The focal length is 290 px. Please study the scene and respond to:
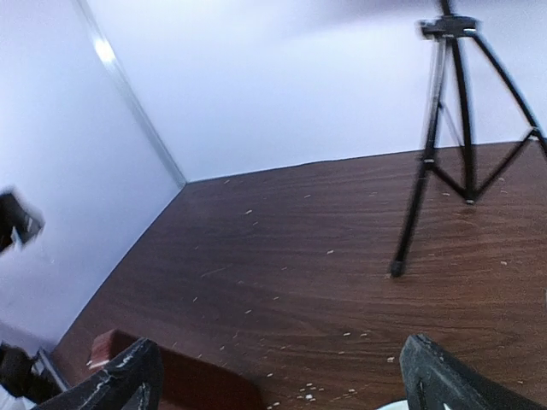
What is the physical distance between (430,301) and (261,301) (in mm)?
244

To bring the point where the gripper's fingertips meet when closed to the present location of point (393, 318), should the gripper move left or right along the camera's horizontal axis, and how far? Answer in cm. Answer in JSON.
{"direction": "right", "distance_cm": 14.1}

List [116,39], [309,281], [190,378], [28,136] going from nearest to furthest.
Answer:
1. [190,378]
2. [309,281]
3. [28,136]
4. [116,39]

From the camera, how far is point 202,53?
2.132ft

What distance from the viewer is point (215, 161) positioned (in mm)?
867

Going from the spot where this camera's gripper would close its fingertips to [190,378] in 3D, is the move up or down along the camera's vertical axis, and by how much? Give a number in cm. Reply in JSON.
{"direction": "down", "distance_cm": 11.5}

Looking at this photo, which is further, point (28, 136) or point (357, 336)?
point (28, 136)

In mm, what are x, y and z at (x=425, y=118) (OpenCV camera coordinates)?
(308, -176, 534)

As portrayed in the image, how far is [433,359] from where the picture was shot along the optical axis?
0.070 m

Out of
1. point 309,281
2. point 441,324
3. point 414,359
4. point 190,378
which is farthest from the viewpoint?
point 309,281

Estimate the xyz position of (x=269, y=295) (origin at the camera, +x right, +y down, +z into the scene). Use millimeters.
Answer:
(-12, 143, 429)

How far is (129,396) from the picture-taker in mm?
68

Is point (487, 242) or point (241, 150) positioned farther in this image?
point (241, 150)

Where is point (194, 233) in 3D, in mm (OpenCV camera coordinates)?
(-198, 74, 673)

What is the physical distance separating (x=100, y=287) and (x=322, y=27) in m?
0.814

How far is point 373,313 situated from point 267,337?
0.147m

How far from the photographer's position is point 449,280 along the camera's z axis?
32.1cm

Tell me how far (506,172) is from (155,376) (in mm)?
572

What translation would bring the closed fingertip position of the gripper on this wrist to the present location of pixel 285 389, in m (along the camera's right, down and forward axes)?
(0.009, 0.168, 0.204)

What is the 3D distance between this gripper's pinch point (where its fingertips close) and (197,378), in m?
0.209

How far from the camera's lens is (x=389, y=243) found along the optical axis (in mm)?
417

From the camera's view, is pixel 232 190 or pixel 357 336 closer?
pixel 357 336

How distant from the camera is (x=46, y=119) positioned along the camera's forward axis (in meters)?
0.585

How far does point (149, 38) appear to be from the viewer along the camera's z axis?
67.4 centimetres

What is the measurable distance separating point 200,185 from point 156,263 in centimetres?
32.8

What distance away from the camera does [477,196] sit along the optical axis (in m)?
0.371

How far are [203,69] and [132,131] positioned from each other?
33.7cm
